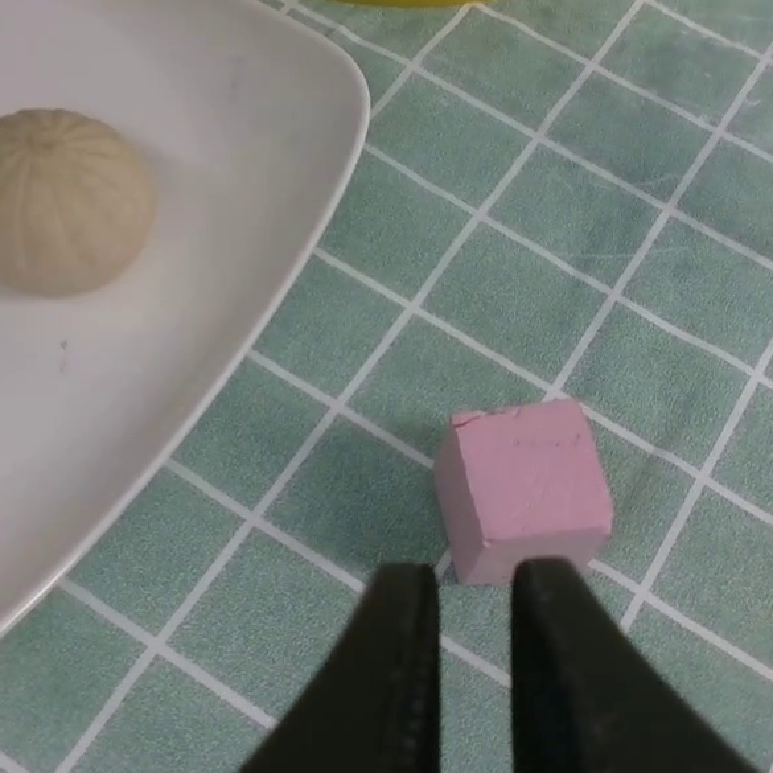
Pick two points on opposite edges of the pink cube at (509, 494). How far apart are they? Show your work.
Real size ≈ 4.2 cm
Edge pixels: (439, 505), (606, 481)
Apparent size = √((606 - 439)² + (505 - 481)²) = 169 px
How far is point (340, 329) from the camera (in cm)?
31.9
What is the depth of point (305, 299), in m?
0.322
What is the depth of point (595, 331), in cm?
32.9
